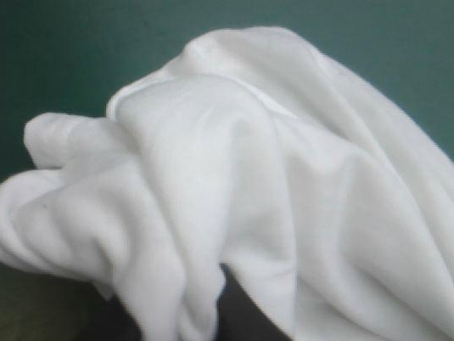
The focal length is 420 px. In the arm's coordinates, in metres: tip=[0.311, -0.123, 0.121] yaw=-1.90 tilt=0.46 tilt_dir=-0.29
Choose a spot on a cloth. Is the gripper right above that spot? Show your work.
Cloth: pixel (321, 224)
Where the gripper would land: (184, 293)
Offset right in the image ≈ 0.044 m
Offset up in the image ≈ 0.018 m
Image right, in the arm's axes = (cos(yaw), sin(yaw)) = (cos(-1.90), sin(-1.90)) = (-0.323, -0.946)
Image up, in the arm's axes = (-sin(yaw), cos(yaw)) = (0.946, -0.323)
Move = offset right * image right + offset up * image up = 0.044 * (-0.323, -0.946) + 0.018 * (0.946, -0.323) = (0.003, -0.047) m
New position = tip + move = (0.311, -0.123) + (0.003, -0.047) = (0.314, -0.170) m
Length of the move = sqrt(0.003^2 + (-0.047)^2) = 0.047 m
Lined up (within 0.02 m)? 0.047 >= 0.02, so no
